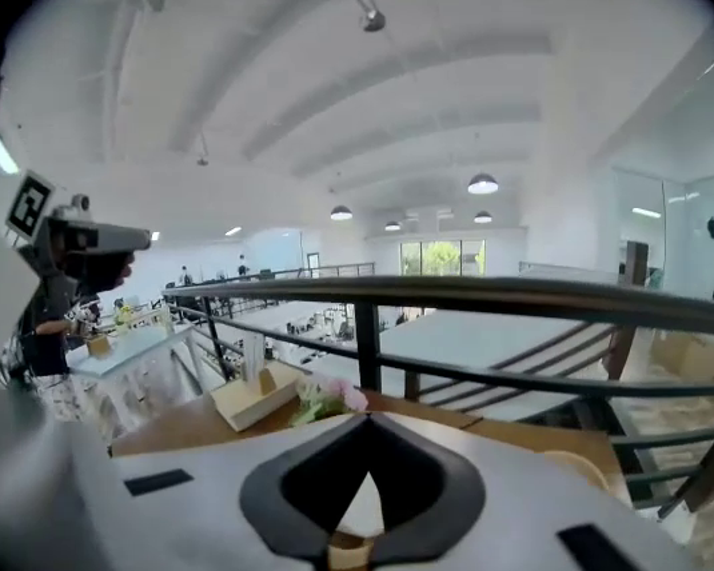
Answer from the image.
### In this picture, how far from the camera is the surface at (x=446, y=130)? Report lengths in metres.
Its depth is about 2.79m.

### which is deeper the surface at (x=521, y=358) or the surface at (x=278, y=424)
the surface at (x=521, y=358)

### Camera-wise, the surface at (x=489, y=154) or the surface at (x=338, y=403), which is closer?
Going with the surface at (x=338, y=403).

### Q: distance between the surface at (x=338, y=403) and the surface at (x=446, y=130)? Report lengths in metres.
approx 4.03m

